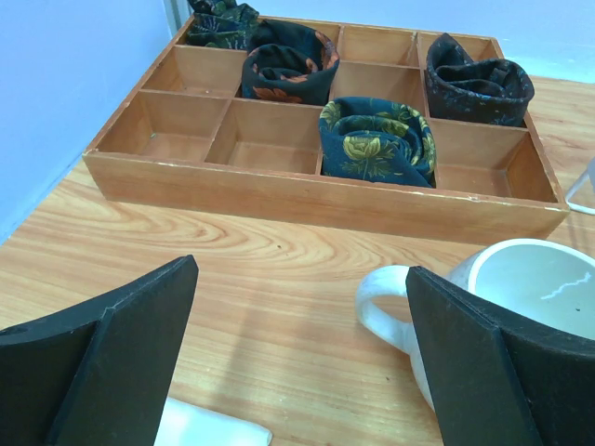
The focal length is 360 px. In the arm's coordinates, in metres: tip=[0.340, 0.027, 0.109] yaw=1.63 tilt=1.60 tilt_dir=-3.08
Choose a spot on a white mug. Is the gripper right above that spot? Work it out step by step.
White mug: at (540, 279)
Spot straight below the gripper: (297, 360)
Offset right in the image ≈ 0.127 m
Offset up in the image ≈ 0.023 m
Image right, in the arm's axes = (cos(yaw), sin(yaw)) = (cos(1.63), sin(1.63)) = (-0.059, 0.998)
Image up, in the arm's axes = (-sin(yaw), cos(yaw)) = (-0.998, -0.059)
Move = offset right * image right + offset up * image up = 0.127 * (-0.059, 0.998) + 0.023 * (-0.998, -0.059) = (-0.030, 0.125) m
New position = tip + move = (0.340, 0.027) + (-0.030, 0.125) = (0.310, 0.152) m
Length of the move = sqrt((-0.030)^2 + 0.125^2) = 0.129 m
Lined up (within 0.02 m)? 0.129 >= 0.02, so no
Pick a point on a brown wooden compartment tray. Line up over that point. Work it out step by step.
Brown wooden compartment tray: at (187, 144)
Spot straight below the gripper: (297, 360)
Offset right in the image ≈ -0.110 m
Offset up in the image ≈ 0.195 m
Image right, in the arm's axes = (cos(yaw), sin(yaw)) = (cos(1.63), sin(1.63)) = (-0.059, 0.998)
Image up, in the arm's axes = (-sin(yaw), cos(yaw)) = (-0.998, -0.059)
Move = offset right * image right + offset up * image up = -0.110 * (-0.059, 0.998) + 0.195 * (-0.998, -0.059) = (-0.188, -0.121) m
New position = tip + move = (0.340, 0.027) + (-0.188, -0.121) = (0.152, -0.094) m
Length of the move = sqrt((-0.188)^2 + (-0.121)^2) = 0.224 m
Already lined up (within 0.02 m)? 0.224 >= 0.02, so no
